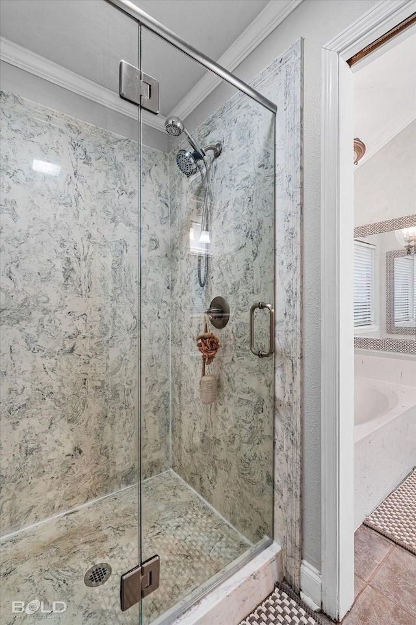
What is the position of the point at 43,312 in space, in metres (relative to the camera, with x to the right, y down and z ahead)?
(-0.69, 0.00, 1.24)

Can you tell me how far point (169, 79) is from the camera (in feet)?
3.66

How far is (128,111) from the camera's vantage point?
105cm

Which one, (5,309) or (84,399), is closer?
(5,309)

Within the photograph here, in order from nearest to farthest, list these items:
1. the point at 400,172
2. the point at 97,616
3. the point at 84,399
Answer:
the point at 97,616 → the point at 84,399 → the point at 400,172

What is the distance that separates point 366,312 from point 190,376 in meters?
2.03

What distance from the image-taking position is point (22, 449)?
4.04 ft

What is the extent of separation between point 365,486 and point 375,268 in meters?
1.83

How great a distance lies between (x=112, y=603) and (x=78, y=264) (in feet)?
4.06

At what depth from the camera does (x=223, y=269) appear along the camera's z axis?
130 centimetres

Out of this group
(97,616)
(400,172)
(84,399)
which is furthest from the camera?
(400,172)

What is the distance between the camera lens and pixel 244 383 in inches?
51.8

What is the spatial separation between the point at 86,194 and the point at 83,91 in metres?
0.36

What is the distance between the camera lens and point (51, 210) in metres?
1.18

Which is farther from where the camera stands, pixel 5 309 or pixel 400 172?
pixel 400 172

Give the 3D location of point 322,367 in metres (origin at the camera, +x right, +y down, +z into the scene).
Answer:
(0.42, 0.20, 1.09)

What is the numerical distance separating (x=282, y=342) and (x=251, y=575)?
0.89 metres

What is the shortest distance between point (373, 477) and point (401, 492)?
15.6 inches

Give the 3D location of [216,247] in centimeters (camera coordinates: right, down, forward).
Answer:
(4, -29, 129)

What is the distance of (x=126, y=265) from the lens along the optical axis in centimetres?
118

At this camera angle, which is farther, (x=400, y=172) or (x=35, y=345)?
(x=400, y=172)

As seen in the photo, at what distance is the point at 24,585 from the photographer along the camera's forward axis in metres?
1.07

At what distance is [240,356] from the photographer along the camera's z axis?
52.0 inches
